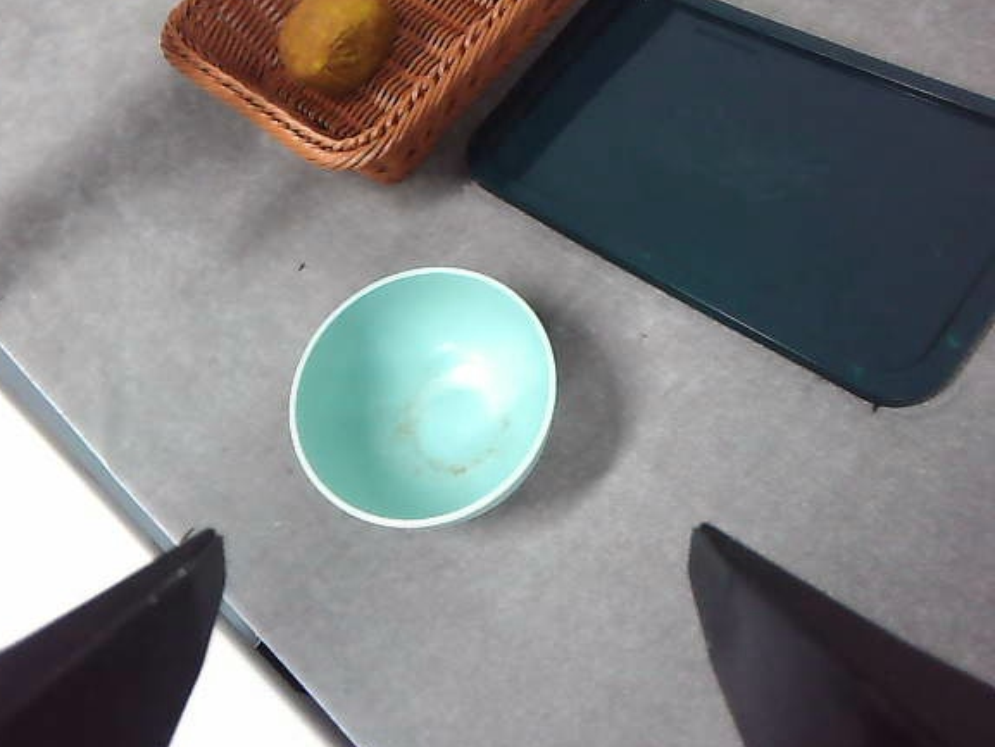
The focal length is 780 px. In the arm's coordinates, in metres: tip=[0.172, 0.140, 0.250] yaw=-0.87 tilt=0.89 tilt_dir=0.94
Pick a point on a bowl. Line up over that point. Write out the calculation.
Bowl: pixel (423, 395)
Where the gripper would land: (615, 692)
Error right in the image ≈ -0.082 m
Error up in the image ≈ 0.139 m
Image right, in the arm's axes = (cos(yaw), sin(yaw)) = (cos(-0.87), sin(-0.87)) = (0.645, -0.764)
Image up, in the arm's axes = (-sin(yaw), cos(yaw)) = (0.764, 0.645)
Move = error right · image right + error up · image up = -0.082 · (0.645, -0.764) + 0.139 · (0.764, 0.645) = (0.053, 0.152) m
Target = tip + move = (0.172, 0.140) + (0.053, 0.152) = (0.225, 0.292) m
Length of the move = √(0.053² + 0.152²) = 0.161 m
Already lined up (within 0.02 m)? 0.161 ≥ 0.02, so no
